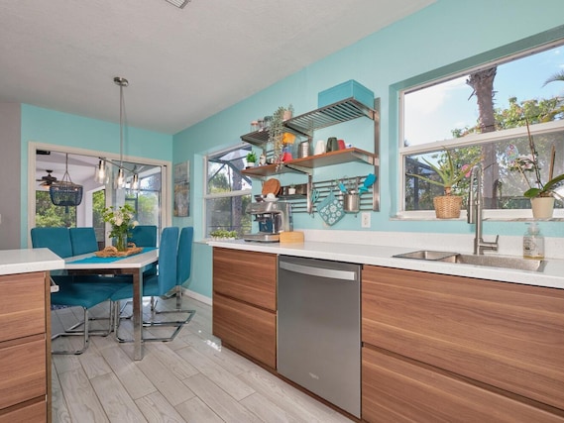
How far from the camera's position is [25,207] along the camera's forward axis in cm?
327

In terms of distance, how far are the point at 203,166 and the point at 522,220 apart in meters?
3.64

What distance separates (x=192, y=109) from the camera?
3535 millimetres

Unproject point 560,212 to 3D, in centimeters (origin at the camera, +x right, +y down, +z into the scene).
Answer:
(139, 0, 147)

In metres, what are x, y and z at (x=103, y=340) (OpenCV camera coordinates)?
(-1.58, 1.14, 2.53)

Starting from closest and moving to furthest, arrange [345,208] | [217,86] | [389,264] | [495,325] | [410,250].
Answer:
[495,325], [389,264], [410,250], [345,208], [217,86]

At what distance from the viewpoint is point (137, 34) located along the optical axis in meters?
2.09

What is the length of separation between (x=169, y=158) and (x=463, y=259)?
421 cm

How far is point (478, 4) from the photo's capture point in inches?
64.5

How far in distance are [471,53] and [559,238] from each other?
1090mm

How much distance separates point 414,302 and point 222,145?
117 inches

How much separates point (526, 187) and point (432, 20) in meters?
1.15

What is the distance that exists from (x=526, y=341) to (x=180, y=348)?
2.28 meters

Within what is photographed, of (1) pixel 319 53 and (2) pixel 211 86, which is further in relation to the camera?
(2) pixel 211 86

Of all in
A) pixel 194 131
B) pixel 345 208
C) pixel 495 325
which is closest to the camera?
pixel 495 325

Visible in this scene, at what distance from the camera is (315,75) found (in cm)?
249

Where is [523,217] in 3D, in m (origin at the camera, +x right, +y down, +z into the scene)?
(1.28, 0.03, 1.55)

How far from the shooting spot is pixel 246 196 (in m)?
3.51

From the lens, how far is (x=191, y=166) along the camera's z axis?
4108 millimetres

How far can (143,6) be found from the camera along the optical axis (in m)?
1.81

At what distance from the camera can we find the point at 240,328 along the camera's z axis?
7.12ft

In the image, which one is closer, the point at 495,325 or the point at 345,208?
the point at 495,325

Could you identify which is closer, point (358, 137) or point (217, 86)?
point (358, 137)
